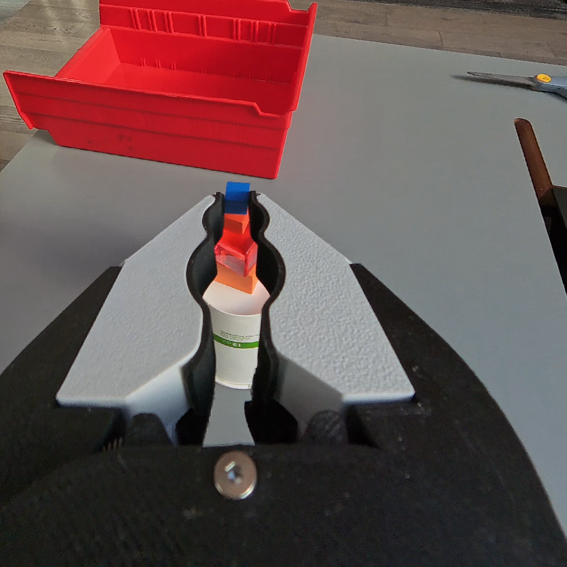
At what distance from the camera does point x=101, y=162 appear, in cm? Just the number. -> 36.8
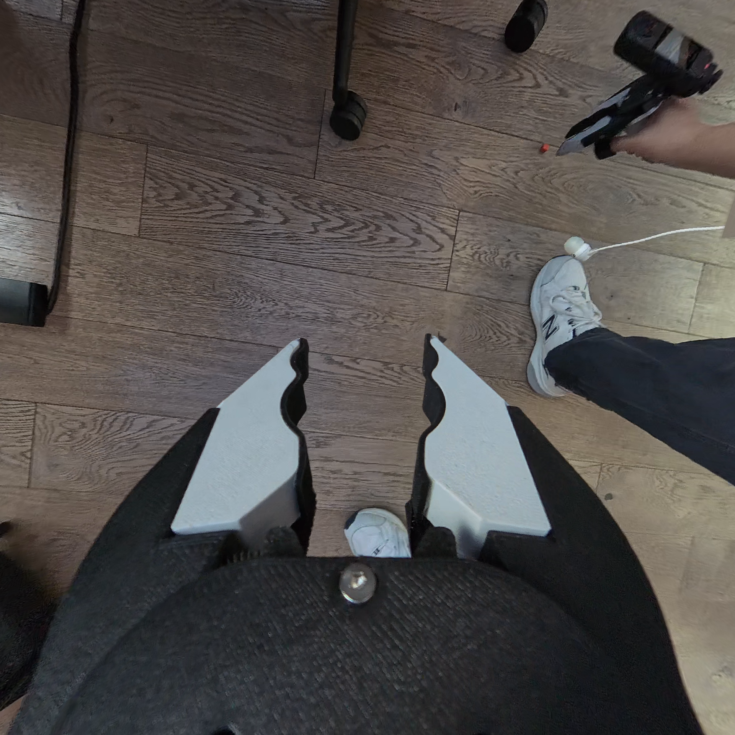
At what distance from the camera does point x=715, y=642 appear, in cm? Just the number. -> 83.0
